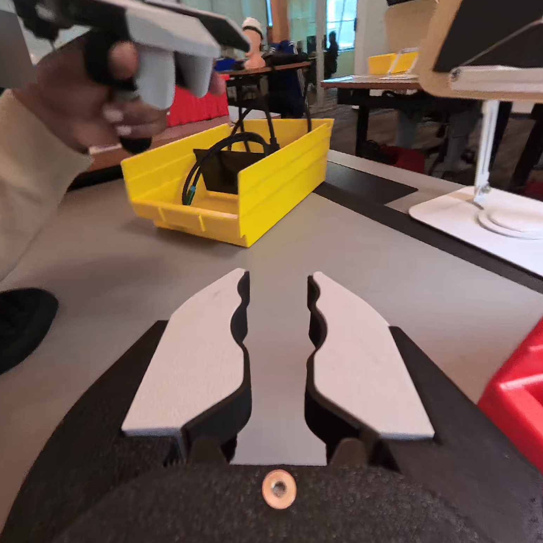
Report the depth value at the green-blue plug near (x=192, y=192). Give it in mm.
That's 499 mm.
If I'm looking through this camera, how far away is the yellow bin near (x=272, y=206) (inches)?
I'd estimate 16.0 in.
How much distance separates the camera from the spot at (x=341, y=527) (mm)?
Looks like 42 mm.
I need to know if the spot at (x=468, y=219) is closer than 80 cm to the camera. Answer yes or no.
Yes.
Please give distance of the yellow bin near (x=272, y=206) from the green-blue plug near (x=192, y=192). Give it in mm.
Best guess: 171 mm.
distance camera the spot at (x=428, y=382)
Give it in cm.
It's about 7.1 cm away.
